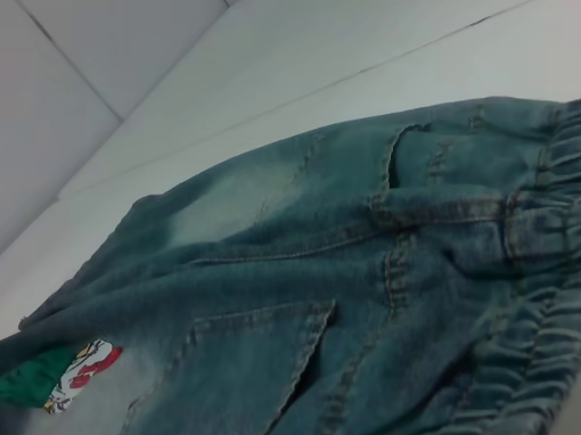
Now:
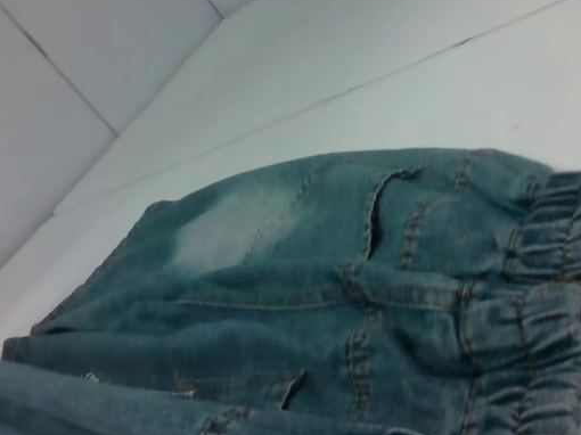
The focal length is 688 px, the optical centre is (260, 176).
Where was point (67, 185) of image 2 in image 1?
[72, 170]
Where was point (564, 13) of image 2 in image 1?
out of view
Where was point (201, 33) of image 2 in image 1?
[207, 22]
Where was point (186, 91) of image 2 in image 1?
[191, 77]
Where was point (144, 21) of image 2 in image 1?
[150, 7]
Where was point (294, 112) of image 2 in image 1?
[301, 89]
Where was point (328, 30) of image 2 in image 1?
[336, 11]
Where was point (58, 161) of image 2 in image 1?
[63, 145]
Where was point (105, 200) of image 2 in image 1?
[109, 183]
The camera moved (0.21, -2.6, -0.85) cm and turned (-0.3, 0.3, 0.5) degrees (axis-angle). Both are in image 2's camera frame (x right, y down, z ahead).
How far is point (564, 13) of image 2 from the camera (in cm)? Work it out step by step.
Match in image 1: out of view, so can't triangulate
Estimated depth: about 49.5 cm
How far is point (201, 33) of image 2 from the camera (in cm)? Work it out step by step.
Match in image 1: (207, 22)
Lens distortion: small
Without the rotation = (207, 22) rotated by (0.3, -0.3, -0.5) degrees = (202, 19)
Parallax in y = 19 - 33 = -14 px
Pixels from centre = 19 - 176 = -157 px
Depth = (focal length * move down - pixels from centre * move ahead) / parallax = (688 * (-2.6) - (-157) * (-0.85)) / (-14) = (-1788.8 - 133.45) / (-14) = -1922.25 / (-14) = 137.3 cm
